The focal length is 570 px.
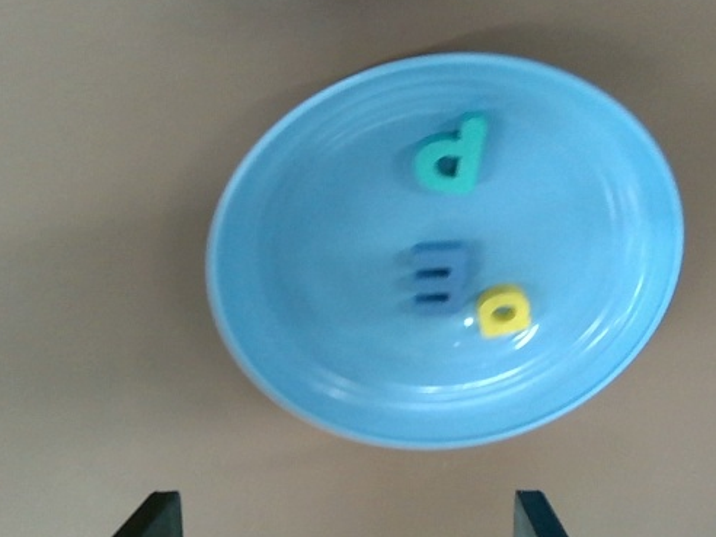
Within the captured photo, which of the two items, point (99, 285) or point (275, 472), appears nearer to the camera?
point (99, 285)

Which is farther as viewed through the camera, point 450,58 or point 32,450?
point 32,450

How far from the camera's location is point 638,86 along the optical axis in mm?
215

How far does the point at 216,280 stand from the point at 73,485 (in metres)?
0.205

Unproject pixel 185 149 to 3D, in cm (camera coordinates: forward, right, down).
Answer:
(23.1, -6.9, -4.8)

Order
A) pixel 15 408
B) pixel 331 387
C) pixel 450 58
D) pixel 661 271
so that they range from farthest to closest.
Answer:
pixel 15 408 → pixel 331 387 → pixel 661 271 → pixel 450 58

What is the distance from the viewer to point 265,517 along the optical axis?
0.361 m

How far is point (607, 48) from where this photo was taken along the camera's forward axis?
0.683 ft

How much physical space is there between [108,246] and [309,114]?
11.5cm

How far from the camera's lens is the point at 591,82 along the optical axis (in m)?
0.215

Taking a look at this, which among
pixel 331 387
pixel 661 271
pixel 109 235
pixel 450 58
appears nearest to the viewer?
pixel 450 58

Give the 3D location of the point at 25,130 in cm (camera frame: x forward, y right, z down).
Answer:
(22.8, -13.0, -5.4)

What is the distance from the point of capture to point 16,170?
0.237m

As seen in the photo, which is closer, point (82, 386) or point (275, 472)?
point (82, 386)

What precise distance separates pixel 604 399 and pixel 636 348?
64 mm

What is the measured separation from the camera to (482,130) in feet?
0.707

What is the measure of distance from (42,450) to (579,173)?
323 mm

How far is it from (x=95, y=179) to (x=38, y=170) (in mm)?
22

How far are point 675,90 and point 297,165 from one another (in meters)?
0.151

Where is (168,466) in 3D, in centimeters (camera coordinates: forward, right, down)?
(33.5, -11.2, 11.8)

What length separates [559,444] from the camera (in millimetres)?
324

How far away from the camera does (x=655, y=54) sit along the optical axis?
0.209 meters

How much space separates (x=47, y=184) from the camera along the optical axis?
240 mm
